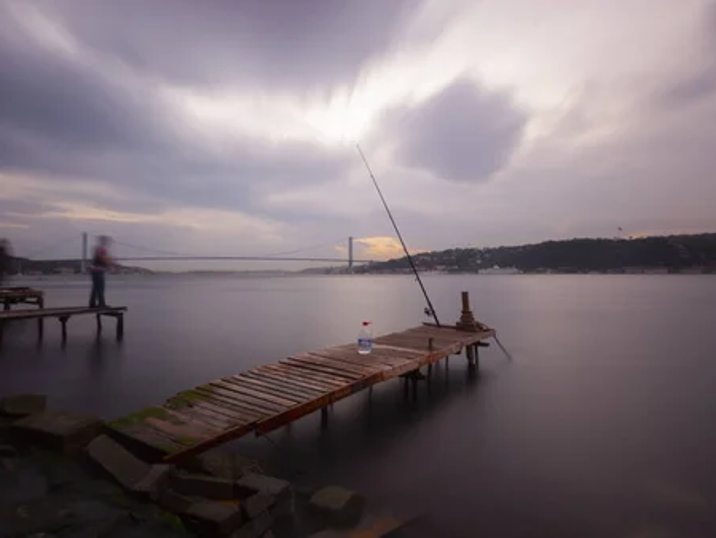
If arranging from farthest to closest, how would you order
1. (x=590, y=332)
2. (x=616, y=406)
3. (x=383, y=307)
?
(x=383, y=307) > (x=590, y=332) > (x=616, y=406)

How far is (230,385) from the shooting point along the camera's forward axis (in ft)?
23.0

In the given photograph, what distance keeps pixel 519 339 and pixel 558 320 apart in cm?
1088

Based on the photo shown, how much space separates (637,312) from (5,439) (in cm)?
4231

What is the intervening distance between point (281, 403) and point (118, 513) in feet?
7.94

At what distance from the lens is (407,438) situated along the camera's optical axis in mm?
8355

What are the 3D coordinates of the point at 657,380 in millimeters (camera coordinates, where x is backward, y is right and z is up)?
(-14359, 8666, -3267)

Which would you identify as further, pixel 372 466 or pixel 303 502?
pixel 372 466

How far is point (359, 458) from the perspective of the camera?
283 inches

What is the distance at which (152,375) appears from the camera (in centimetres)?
1237

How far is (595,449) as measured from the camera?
8381 mm

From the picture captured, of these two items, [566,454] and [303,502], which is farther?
[566,454]

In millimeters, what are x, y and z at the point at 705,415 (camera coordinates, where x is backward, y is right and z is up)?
(-10712, 7444, -3175)

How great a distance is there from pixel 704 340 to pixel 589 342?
538 cm

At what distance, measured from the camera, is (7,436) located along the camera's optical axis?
549 centimetres

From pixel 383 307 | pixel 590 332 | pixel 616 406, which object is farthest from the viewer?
pixel 383 307

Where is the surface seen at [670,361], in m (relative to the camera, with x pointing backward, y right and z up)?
(-17.66, 11.09, -3.33)

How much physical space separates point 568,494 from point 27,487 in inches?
256

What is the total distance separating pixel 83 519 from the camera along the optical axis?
403cm

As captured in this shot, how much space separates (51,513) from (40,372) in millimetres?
9138

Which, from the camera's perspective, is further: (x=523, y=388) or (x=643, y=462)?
(x=523, y=388)

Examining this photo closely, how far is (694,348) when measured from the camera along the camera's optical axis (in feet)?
67.9

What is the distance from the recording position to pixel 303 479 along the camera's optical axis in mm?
6216
